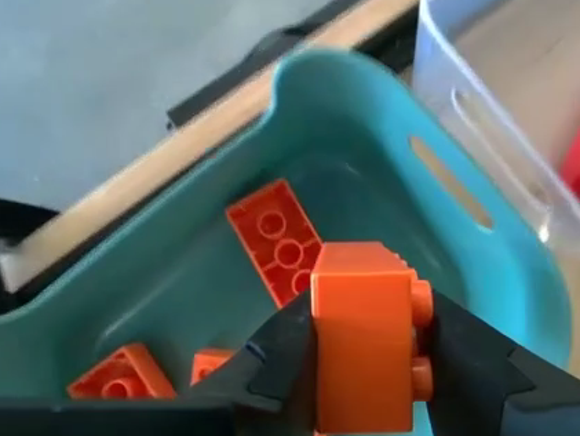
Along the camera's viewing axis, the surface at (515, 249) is 5.9 inches out.
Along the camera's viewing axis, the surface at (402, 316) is 3.3 inches out.
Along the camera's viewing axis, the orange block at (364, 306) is 3.3 inches out.
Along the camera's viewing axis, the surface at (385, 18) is 9.1 inches out.
